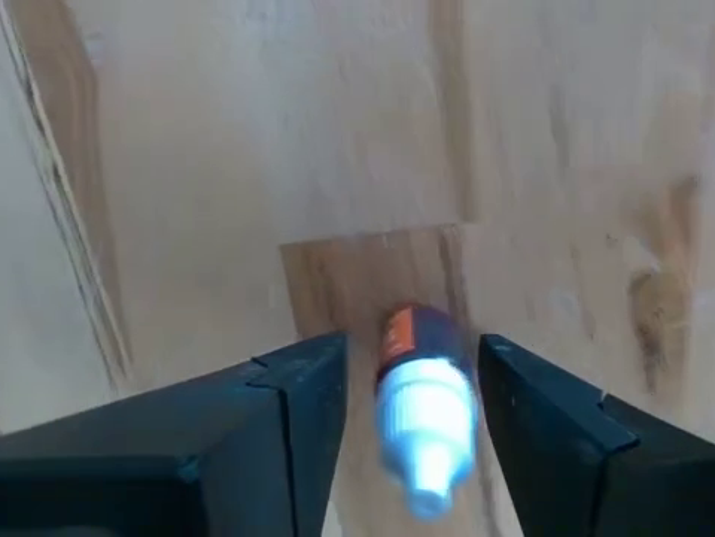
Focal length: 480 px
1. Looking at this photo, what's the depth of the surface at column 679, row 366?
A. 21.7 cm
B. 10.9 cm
B
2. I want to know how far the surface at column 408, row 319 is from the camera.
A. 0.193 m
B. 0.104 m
B
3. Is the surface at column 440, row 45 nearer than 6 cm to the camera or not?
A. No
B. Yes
A
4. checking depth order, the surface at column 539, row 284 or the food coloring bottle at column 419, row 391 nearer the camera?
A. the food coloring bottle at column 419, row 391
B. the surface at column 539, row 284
A
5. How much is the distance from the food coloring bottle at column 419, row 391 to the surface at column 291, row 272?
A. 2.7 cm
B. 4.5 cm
B
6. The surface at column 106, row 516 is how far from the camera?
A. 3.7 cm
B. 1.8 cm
A
